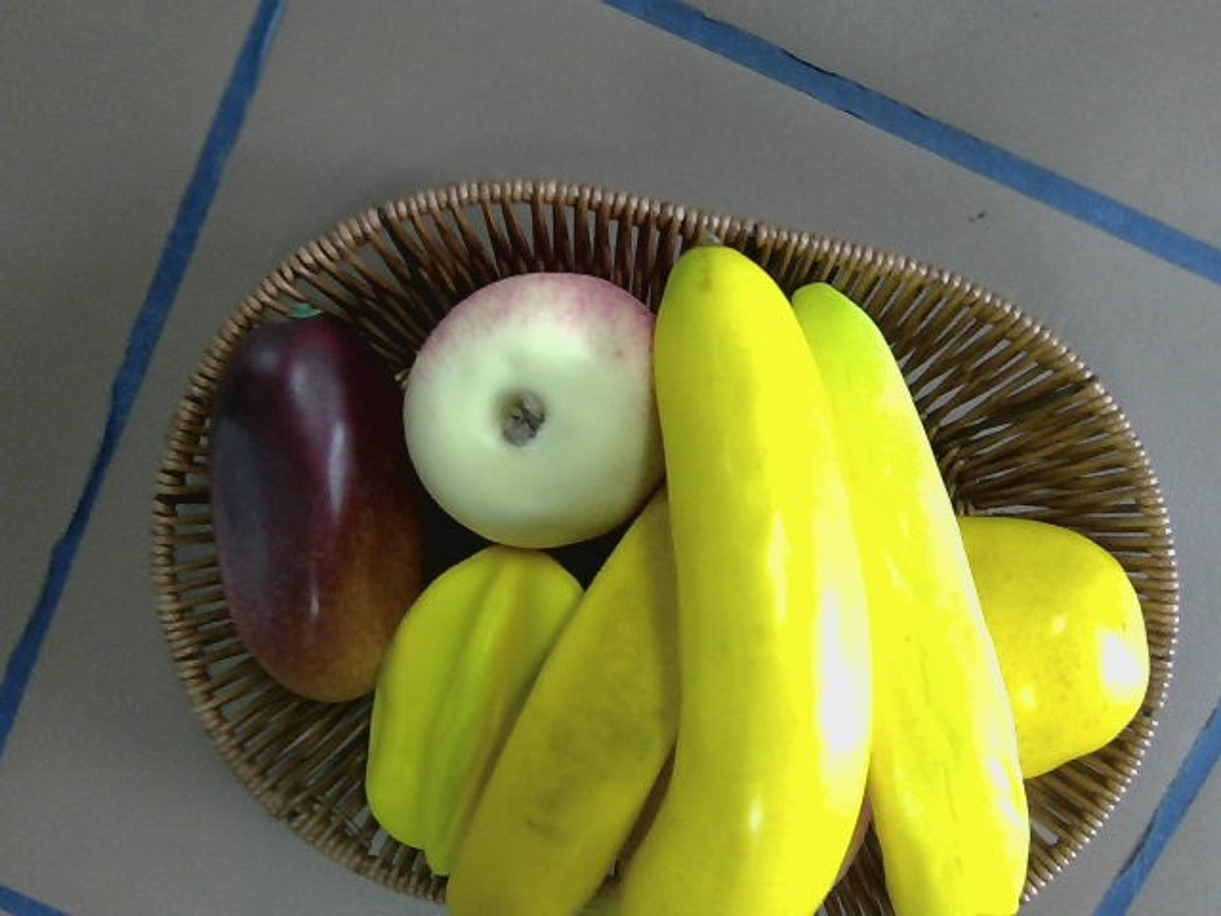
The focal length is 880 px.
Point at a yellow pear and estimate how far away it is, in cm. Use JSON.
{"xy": [1061, 605], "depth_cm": 23.2}
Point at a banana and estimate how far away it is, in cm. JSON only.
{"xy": [947, 792], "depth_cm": 20.6}
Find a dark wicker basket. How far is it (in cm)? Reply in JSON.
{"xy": [1033, 439], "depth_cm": 27.5}
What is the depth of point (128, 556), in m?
0.321
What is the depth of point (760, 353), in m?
0.209
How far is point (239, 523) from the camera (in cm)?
25.2
